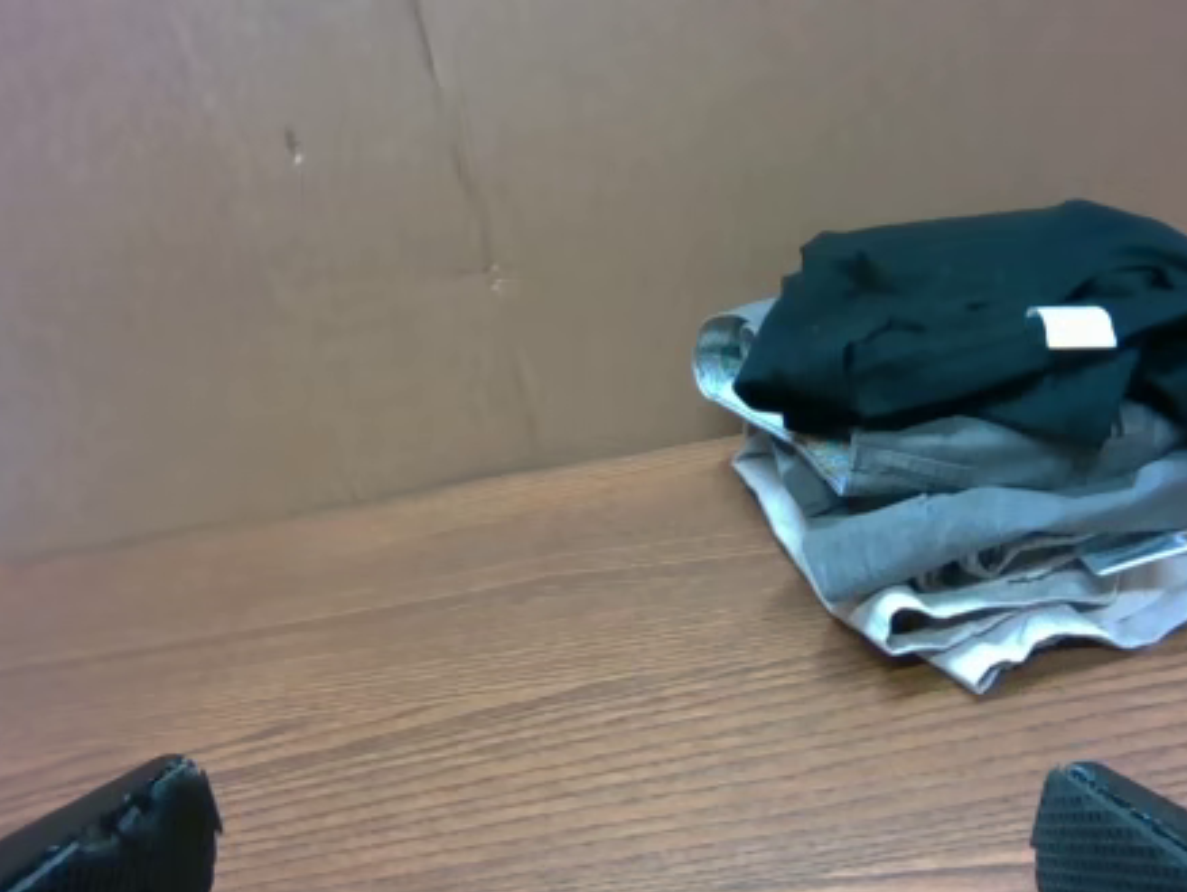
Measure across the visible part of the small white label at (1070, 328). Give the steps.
Actual size ≈ 2.7 cm
Edges: (1044, 328), (1112, 328)
Apparent size = 1112 - 1044 = 68 px
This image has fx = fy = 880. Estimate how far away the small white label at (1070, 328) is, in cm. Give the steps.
Depth = focal length · actual size / apparent size = 880 · 2.7 / 68 = 34.9 cm
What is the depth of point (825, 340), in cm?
38.0
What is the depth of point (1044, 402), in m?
0.351
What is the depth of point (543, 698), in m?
0.411
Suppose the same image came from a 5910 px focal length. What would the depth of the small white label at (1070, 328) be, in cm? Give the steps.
Depth = focal length · actual size / apparent size = 5910 · 2.7 / 68 = 234.7 cm
